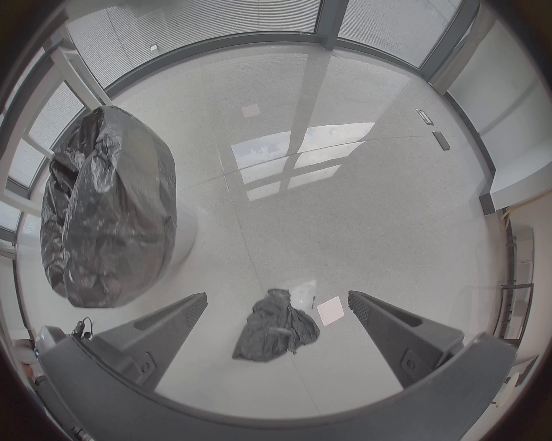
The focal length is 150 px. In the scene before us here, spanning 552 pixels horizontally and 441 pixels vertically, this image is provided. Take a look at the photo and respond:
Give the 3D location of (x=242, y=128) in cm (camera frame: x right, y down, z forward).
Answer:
(-9.4, -26.1, 37.3)

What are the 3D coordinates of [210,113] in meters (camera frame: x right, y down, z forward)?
(-0.207, -0.341, 0.383)

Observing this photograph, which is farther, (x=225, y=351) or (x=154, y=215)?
(x=225, y=351)

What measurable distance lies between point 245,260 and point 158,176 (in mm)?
225

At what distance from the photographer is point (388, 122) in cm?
43.4

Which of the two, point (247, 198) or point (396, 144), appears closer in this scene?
point (247, 198)

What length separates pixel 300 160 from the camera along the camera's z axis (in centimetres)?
35.9

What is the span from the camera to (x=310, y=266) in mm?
309

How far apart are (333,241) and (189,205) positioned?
346 millimetres

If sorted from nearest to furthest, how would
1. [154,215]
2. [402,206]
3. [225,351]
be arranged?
[154,215] < [225,351] < [402,206]

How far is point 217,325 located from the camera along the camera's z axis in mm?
270

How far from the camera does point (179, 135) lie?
0.36m

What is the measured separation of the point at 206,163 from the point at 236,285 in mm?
302

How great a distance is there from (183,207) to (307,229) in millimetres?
269

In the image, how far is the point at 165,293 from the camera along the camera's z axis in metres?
0.27

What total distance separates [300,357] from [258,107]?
69.2 centimetres

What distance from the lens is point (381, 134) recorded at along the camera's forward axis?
0.41 m

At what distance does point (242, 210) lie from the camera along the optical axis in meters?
0.33

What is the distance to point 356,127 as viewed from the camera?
1.323 ft

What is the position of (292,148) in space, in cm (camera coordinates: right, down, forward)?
(4.4, -19.0, 36.6)

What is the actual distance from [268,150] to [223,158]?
0.12 metres

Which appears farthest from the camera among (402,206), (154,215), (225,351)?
(402,206)

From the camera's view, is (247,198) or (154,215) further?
(247,198)
